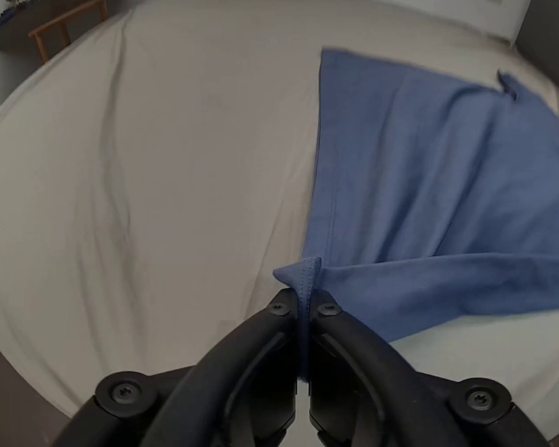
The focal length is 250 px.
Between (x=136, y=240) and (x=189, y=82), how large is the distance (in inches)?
10.46

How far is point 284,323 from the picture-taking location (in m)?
0.088

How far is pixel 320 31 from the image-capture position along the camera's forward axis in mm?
466

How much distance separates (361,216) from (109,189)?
258mm

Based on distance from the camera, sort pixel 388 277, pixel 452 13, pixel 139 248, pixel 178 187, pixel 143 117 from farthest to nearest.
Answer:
pixel 452 13, pixel 143 117, pixel 178 187, pixel 139 248, pixel 388 277

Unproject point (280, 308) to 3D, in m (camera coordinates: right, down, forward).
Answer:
(0.000, 0.033, 0.095)

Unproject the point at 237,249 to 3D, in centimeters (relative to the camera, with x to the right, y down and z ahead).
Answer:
(-3.4, 2.1, 20.5)

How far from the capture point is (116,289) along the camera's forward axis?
18.5 cm

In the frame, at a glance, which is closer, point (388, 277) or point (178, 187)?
point (388, 277)

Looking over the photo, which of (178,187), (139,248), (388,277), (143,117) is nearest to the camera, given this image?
(388,277)

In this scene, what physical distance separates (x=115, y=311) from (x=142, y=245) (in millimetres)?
63

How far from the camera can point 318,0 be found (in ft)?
2.253

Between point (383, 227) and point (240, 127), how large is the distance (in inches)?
7.63

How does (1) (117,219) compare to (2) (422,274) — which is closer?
(2) (422,274)

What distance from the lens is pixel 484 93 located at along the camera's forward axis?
0.331m

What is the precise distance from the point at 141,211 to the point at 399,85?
1.328 feet

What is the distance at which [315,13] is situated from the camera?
565 mm

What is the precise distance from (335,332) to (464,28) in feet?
4.657

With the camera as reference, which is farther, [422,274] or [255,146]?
[255,146]

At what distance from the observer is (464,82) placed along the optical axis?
350 millimetres

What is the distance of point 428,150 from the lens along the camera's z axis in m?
0.252

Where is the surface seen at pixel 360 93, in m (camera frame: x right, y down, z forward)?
(0.117, -0.187, 0.318)

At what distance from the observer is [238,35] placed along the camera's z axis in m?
0.448
